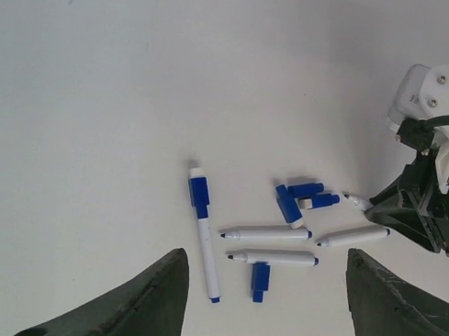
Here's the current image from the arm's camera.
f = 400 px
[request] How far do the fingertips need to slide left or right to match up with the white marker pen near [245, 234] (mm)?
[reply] 20 left
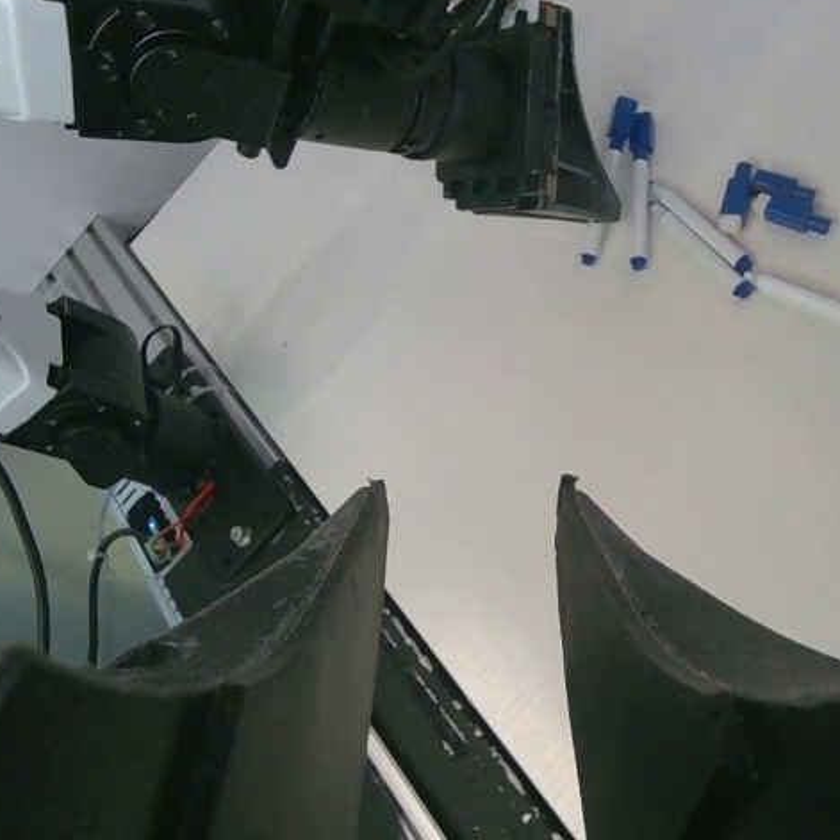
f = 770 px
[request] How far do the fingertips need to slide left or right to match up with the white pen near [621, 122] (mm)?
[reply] 90 right
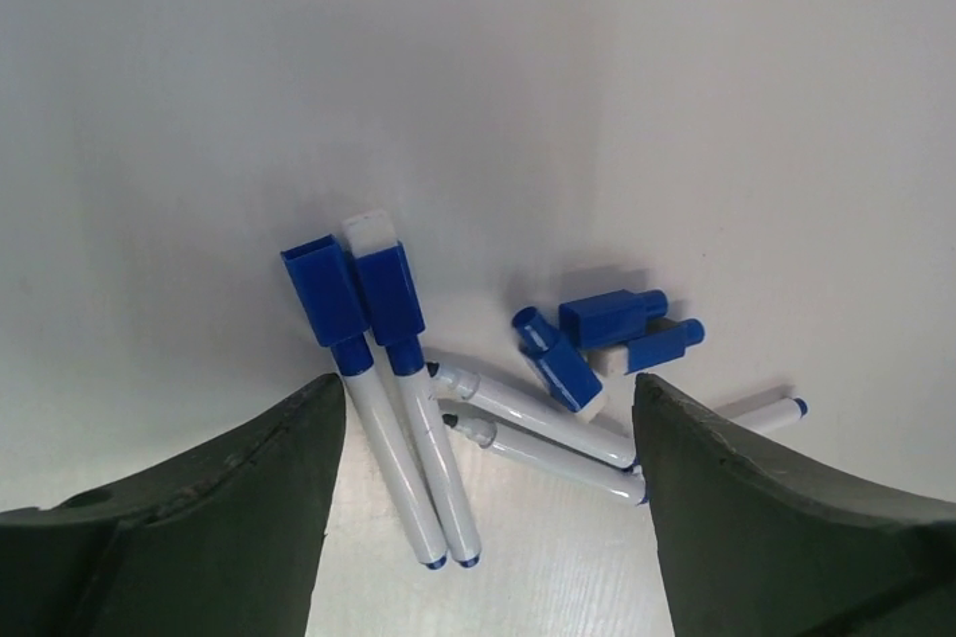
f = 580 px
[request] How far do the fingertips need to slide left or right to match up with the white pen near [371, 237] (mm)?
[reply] 27 left
